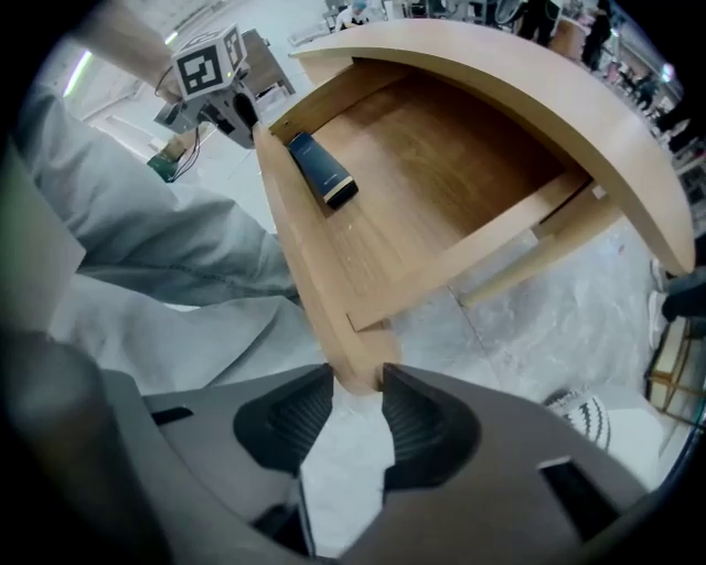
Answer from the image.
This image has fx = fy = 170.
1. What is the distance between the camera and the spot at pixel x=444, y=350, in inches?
~16.2 inches
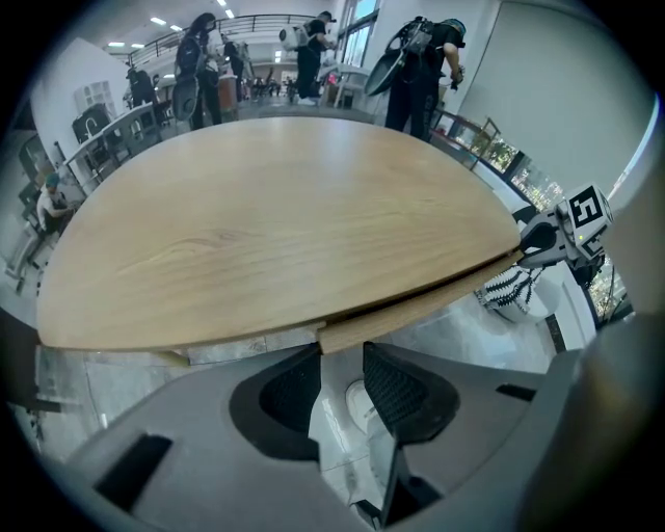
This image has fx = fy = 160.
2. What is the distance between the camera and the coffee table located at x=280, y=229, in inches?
~3.7 inches
